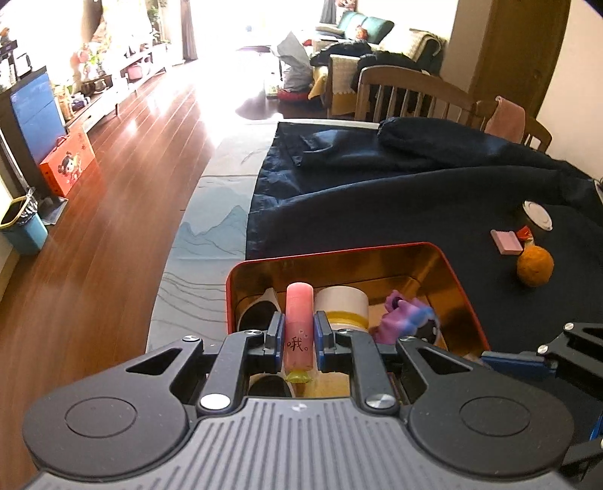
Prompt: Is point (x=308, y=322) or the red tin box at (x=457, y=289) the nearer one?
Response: Point (x=308, y=322)

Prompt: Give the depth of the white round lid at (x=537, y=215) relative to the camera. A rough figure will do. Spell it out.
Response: Thirty-four centimetres

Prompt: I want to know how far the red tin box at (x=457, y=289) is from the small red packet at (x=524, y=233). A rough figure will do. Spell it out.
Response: Twenty-four centimetres

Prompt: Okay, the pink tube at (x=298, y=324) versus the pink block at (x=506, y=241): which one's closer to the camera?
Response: The pink tube

